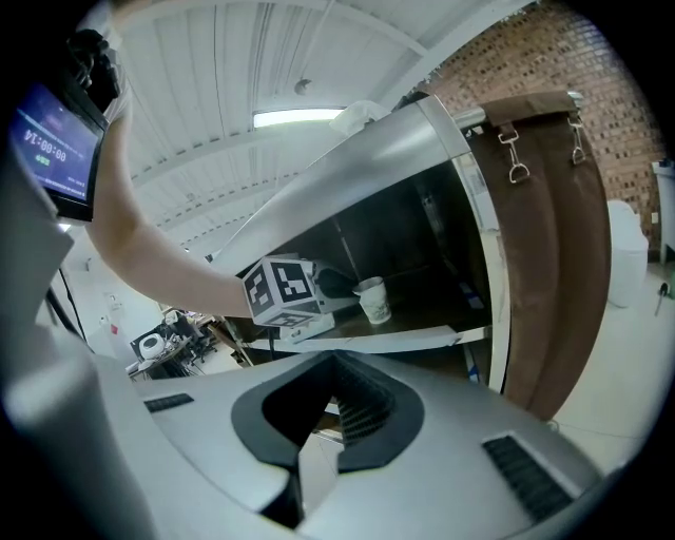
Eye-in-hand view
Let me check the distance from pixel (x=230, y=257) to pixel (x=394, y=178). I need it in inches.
14.7 in
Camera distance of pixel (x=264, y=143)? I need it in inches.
66.7 in
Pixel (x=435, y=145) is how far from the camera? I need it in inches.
4.9 in
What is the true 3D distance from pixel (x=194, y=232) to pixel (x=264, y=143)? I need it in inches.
84.8 in
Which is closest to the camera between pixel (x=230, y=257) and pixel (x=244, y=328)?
pixel (x=230, y=257)
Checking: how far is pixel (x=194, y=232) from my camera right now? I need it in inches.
94.9 in
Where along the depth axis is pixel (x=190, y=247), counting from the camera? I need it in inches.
97.0 in
